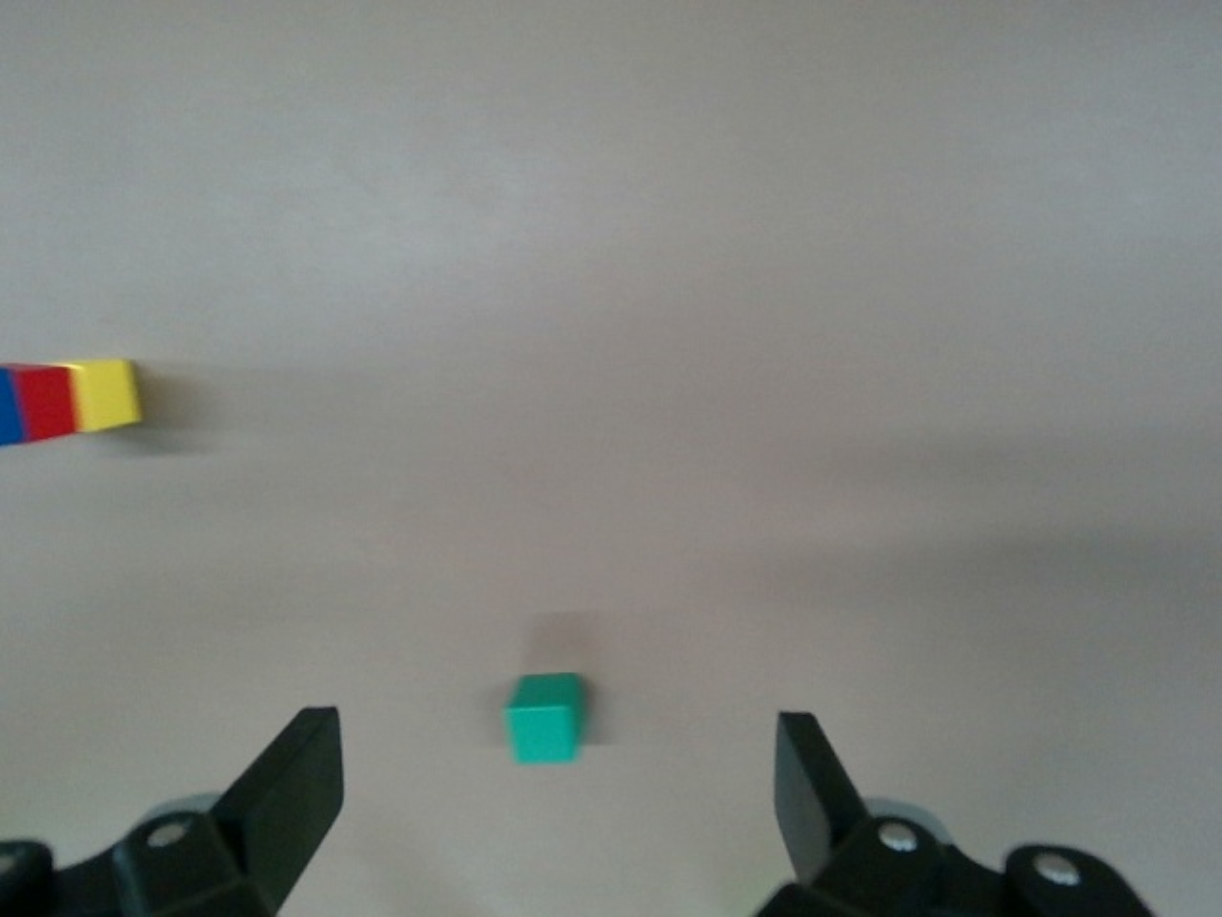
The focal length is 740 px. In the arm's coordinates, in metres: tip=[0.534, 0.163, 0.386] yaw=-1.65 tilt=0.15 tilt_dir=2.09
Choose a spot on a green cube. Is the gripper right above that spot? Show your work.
Green cube: at (545, 711)
Where the gripper would land: (659, 439)
Gap right in the picture ≈ -0.082 m
Gap up in the picture ≈ -0.197 m
Picture right, in the arm's axes = (cos(yaw), sin(yaw)) = (cos(-1.65), sin(-1.65)) = (-0.079, -0.997)
Picture up, in the arm's axes = (-sin(yaw), cos(yaw)) = (0.997, -0.079)
Move = gap right * picture right + gap up * picture up = -0.082 * (-0.079, -0.997) + (-0.197) * (0.997, -0.079) = (-0.190, 0.097) m
Goal = tip + move = (0.534, 0.163) + (-0.190, 0.097) = (0.344, 0.260) m
Distance to move = sqrt((-0.190)^2 + 0.097^2) = 0.213 m
Lined up (within 0.02 m)? 0.213 >= 0.02, so no
